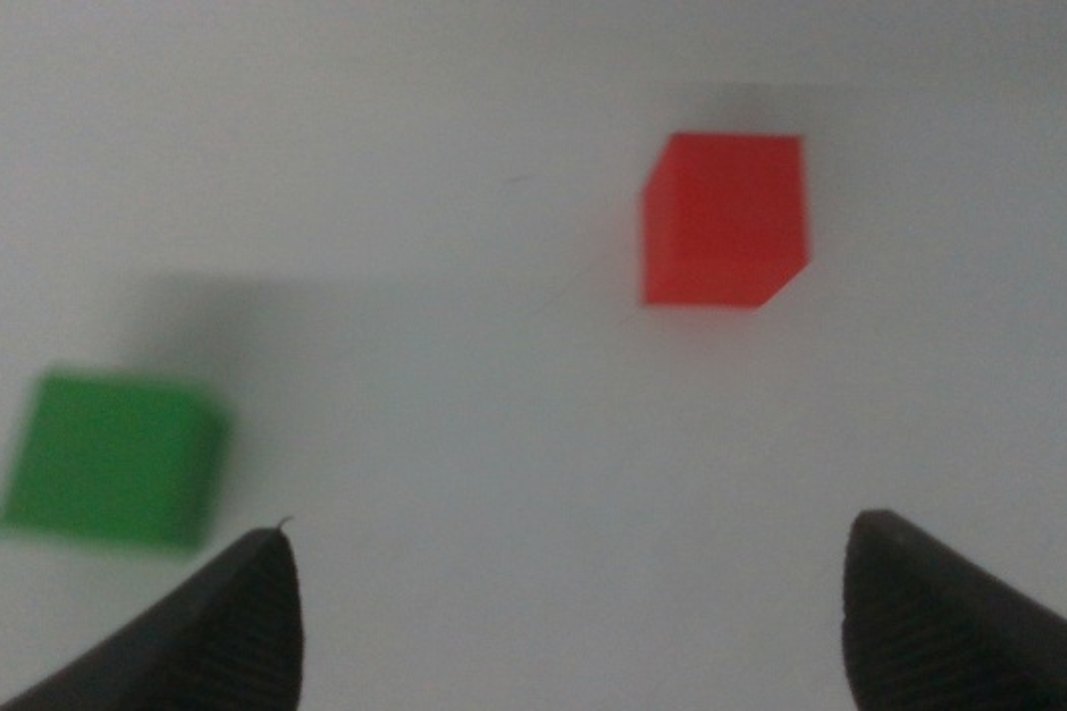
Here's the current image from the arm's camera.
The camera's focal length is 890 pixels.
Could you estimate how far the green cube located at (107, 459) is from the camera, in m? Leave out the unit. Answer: 0.279
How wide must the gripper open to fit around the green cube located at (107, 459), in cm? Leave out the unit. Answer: 6.5
